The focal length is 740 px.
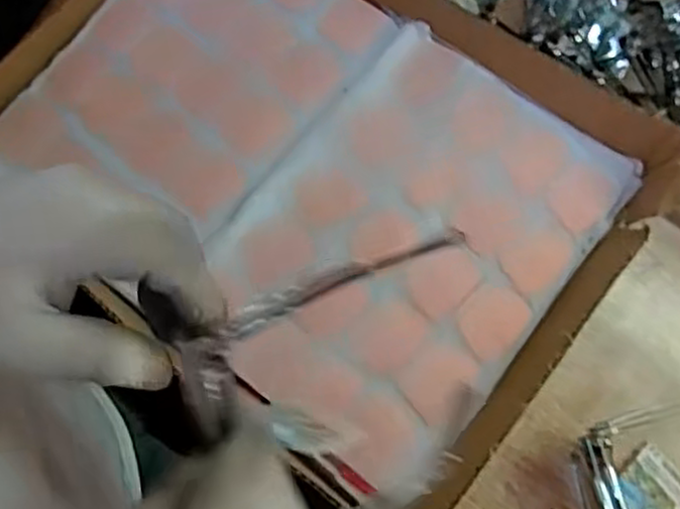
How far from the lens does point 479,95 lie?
531mm

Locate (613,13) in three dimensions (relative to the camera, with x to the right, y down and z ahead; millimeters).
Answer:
(198, -176, 528)

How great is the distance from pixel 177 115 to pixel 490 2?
0.26 metres

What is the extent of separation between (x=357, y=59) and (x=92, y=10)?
0.20 m

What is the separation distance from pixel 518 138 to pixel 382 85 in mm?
105

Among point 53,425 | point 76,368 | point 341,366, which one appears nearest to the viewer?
point 76,368

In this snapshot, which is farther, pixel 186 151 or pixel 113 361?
pixel 186 151

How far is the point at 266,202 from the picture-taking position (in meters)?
0.52

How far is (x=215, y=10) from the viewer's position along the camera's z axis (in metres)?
0.55

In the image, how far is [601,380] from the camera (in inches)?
19.94

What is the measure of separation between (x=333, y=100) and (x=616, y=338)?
0.26 metres

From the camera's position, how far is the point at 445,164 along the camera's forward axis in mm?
517

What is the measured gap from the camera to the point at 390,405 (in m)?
0.47

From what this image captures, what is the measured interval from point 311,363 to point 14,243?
25.4cm

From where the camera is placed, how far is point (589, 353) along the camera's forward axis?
509 mm

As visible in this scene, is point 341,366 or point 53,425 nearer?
point 53,425

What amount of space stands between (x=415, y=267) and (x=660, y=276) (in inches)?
6.68

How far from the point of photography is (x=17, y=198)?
270 mm

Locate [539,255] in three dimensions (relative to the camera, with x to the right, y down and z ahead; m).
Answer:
(0.131, -0.002, 0.497)

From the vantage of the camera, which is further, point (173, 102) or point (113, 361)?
point (173, 102)

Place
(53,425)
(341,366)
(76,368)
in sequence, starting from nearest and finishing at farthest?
(76,368) < (53,425) < (341,366)

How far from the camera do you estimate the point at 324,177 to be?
0.52 m

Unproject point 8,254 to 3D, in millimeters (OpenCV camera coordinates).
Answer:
(-120, -1, 264)
